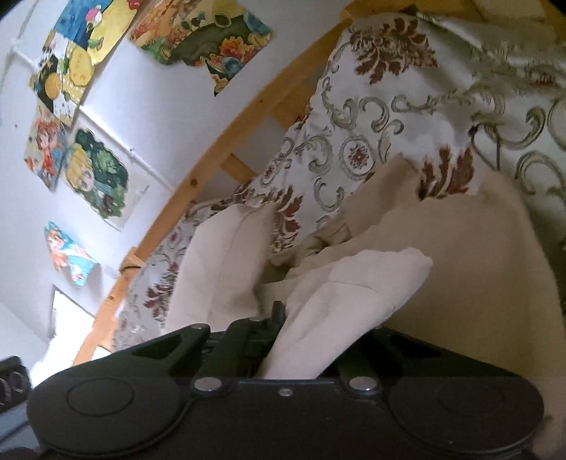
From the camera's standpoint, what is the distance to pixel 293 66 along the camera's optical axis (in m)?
0.531

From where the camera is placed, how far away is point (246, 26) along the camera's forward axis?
1.692 feet

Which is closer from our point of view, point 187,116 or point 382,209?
point 382,209

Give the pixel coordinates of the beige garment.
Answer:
[336, 304]

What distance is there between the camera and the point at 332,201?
1.292 feet

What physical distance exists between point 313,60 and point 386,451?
2.234ft

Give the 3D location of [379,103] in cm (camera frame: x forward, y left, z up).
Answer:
(32.6, -13.4, 20.3)

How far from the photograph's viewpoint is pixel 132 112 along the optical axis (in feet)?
2.073

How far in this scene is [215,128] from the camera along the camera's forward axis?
2.234 ft

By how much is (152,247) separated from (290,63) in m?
0.711

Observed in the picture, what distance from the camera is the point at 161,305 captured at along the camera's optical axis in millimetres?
586

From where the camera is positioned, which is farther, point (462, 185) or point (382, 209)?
point (382, 209)

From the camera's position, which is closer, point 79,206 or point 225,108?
point 225,108

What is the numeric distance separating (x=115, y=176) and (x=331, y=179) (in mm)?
750

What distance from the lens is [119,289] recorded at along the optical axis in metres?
0.786

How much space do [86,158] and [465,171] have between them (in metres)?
1.034

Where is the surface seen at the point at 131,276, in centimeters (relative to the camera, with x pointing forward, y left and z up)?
(84.2, 57.2, -12.1)

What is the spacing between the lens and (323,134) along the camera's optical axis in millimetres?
445
